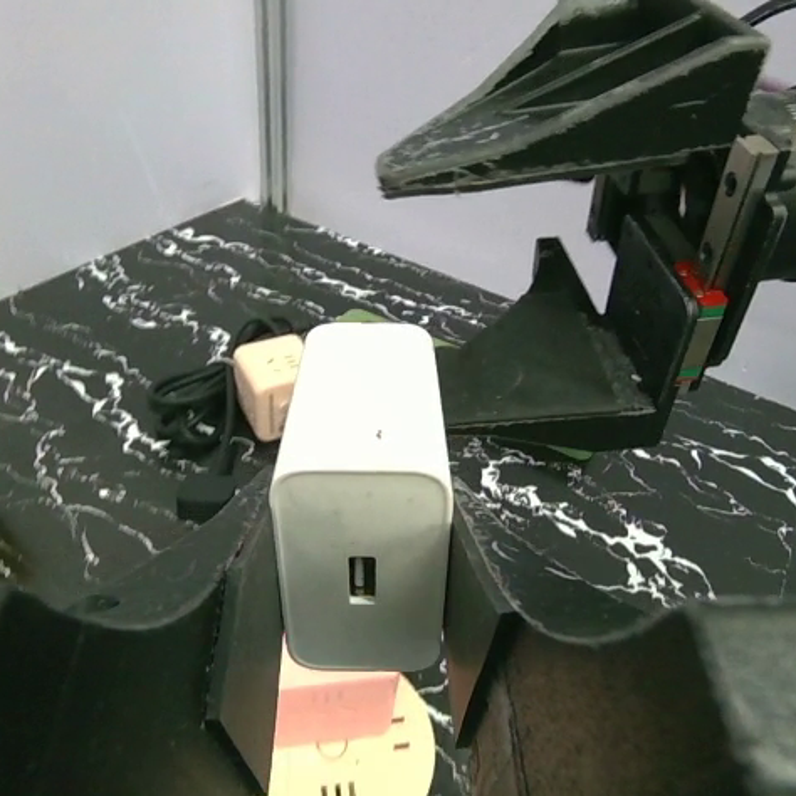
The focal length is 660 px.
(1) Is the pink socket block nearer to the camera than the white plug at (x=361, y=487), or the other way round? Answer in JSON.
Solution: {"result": "white plug"}
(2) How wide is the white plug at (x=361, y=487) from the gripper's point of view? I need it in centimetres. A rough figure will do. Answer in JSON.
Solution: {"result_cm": 3}
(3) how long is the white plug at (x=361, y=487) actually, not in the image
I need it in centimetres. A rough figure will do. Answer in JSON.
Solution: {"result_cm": 7}
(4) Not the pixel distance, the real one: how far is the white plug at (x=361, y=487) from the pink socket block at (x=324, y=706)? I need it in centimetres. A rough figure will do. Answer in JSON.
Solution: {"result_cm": 22}
